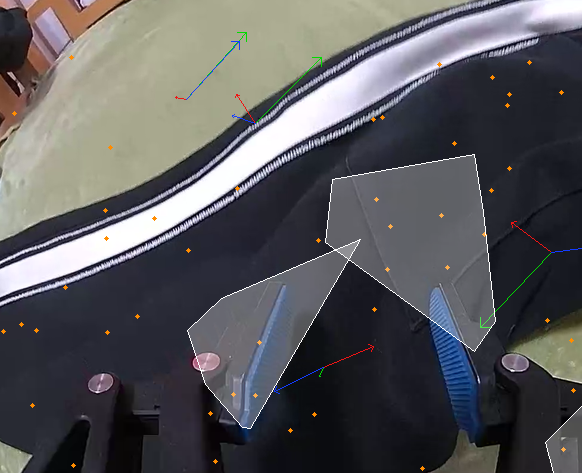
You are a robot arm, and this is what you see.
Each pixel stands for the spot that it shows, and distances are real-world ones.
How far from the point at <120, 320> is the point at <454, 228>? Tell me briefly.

Close to 0.220 meters.

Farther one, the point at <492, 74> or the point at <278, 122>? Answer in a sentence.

It's the point at <278, 122>.

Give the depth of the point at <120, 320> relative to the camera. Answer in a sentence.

It's about 0.235 meters away.

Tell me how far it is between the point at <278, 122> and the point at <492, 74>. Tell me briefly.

Just about 0.146 meters.

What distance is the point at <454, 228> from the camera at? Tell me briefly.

Somewhere near 0.150 meters.

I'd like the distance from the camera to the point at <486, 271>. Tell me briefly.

About 0.135 meters.

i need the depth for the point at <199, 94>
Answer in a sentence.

It's about 0.403 meters away.

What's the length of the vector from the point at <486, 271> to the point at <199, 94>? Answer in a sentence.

It comes to 0.374 meters.

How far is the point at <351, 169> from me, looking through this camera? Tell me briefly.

Roughly 0.185 meters from the viewpoint.

